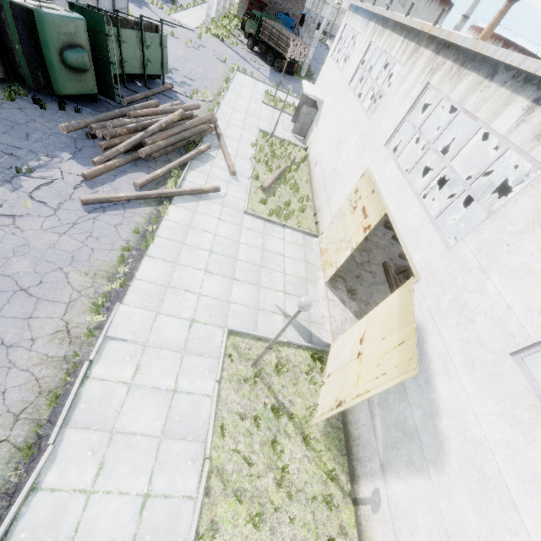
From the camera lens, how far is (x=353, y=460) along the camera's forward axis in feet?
22.9

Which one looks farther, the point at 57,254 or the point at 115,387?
the point at 57,254

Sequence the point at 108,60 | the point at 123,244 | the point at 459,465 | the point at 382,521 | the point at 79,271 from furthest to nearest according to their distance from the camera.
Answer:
1. the point at 108,60
2. the point at 123,244
3. the point at 79,271
4. the point at 382,521
5. the point at 459,465

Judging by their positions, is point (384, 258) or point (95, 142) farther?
point (384, 258)

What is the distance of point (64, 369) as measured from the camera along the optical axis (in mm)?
6160

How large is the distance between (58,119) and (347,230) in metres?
13.2

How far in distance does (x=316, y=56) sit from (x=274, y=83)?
34.9 m

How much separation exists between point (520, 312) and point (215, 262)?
27.0ft

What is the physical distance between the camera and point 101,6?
19.8 meters

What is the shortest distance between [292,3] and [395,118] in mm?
54016

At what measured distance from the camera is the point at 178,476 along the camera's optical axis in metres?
5.72

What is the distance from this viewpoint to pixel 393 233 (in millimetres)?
16469

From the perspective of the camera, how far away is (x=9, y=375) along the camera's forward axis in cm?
574

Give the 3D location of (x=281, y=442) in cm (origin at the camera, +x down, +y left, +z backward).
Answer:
(437, -27, -687)

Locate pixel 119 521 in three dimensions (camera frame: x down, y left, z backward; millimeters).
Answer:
(4652, 2791, -5004)

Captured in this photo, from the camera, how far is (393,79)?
74.0 ft

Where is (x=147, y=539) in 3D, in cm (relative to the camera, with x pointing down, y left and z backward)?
(497, 227, -499)

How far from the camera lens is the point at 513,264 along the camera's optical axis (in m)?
4.68

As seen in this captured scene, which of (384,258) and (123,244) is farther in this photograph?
(384,258)

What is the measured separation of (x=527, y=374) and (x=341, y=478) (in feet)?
16.6

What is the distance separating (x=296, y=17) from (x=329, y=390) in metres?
61.9

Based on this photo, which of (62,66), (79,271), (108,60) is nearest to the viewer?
(79,271)

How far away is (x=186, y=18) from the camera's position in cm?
3281
